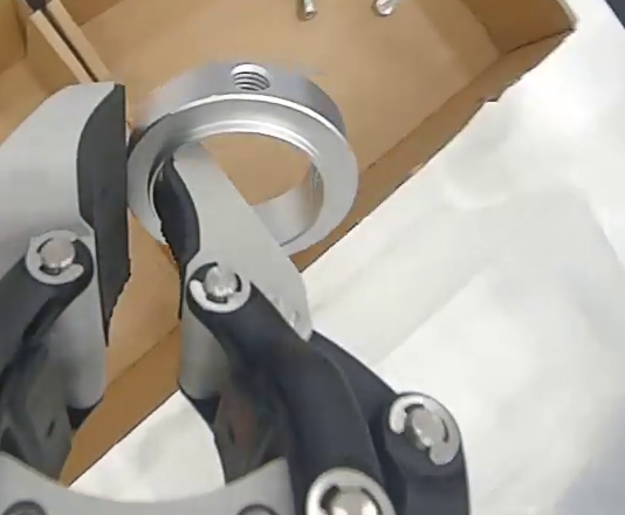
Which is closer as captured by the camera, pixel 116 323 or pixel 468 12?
pixel 116 323

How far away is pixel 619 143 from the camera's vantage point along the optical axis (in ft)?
1.83

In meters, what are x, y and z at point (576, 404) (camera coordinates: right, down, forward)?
(0.199, 0.110, 0.529)

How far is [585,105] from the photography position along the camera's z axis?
541 mm

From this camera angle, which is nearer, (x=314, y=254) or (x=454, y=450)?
(x=454, y=450)

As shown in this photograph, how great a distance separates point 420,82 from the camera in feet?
1.51

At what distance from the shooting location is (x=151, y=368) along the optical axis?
34.0 cm

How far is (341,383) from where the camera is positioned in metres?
0.08

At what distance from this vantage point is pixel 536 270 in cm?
51.0

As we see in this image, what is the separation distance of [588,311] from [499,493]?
0.16 m

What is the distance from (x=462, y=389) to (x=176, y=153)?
0.40 m

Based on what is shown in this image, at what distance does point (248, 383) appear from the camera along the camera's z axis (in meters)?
0.09

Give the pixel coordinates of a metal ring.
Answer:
[311, 184]

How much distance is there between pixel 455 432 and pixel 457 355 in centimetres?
39.7

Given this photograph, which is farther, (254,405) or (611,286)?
(611,286)

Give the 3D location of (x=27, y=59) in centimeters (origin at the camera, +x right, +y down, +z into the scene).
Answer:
(-17.6, -12.2, 31.2)

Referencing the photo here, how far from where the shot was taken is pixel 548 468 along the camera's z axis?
511 millimetres

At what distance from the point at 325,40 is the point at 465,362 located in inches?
10.18
